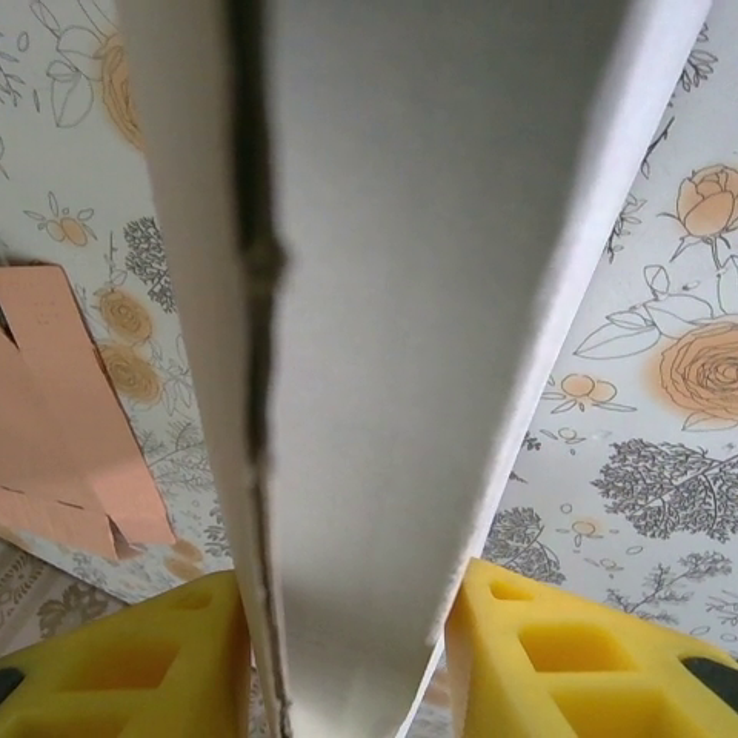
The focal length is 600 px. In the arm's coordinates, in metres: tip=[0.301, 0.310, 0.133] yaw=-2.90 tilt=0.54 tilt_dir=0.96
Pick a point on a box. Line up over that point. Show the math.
Box: pixel (414, 308)
Where the gripper would land: (350, 597)
Error right in the image ≈ 0.006 m
Error up in the image ≈ 0.059 m
Image right, in the arm's axes = (cos(yaw), sin(yaw)) = (cos(-2.90), sin(-2.90)) = (-0.971, -0.239)
Image up, in the arm's axes = (-sin(yaw), cos(yaw)) = (0.239, -0.971)
Move = error right * image right + error up * image up = 0.006 * (-0.971, -0.239) + 0.059 * (0.239, -0.971) = (0.008, -0.059) m
New position = tip + move = (0.301, 0.310) + (0.008, -0.059) = (0.309, 0.251) m
Distance to move = sqrt(0.008^2 + (-0.059)^2) = 0.060 m
Already lined up (within 0.02 m)? 0.060 >= 0.02, so no
